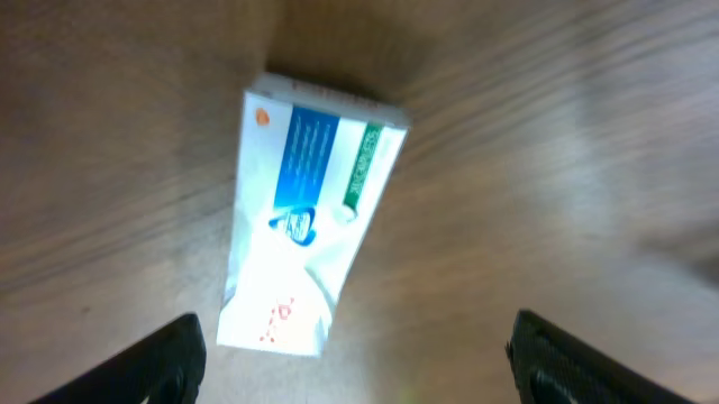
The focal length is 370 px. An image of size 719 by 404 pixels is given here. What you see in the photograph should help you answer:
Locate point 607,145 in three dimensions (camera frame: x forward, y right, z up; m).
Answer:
(0.152, 0.104, 0.024)

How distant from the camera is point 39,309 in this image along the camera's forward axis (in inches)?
7.36

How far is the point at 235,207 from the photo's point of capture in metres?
0.128

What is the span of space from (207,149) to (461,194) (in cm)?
10.8

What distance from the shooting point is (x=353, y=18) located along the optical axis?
12.0 centimetres

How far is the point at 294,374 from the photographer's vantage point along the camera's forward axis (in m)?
0.233

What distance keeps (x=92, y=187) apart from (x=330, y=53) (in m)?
0.113

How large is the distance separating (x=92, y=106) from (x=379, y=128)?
105 millimetres

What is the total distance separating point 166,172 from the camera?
14.8 centimetres

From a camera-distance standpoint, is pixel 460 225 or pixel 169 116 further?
pixel 460 225

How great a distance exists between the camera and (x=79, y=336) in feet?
0.658

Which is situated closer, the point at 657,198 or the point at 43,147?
the point at 43,147

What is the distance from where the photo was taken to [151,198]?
0.506 feet

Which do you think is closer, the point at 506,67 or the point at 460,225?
the point at 506,67

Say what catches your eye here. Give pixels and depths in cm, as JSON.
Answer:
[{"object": "carton", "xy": [309, 213], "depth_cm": 12.8}]

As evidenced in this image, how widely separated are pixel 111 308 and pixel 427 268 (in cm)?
16.6

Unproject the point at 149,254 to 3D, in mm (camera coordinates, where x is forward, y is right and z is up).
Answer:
(171, -99, -24)

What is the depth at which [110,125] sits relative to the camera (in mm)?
135
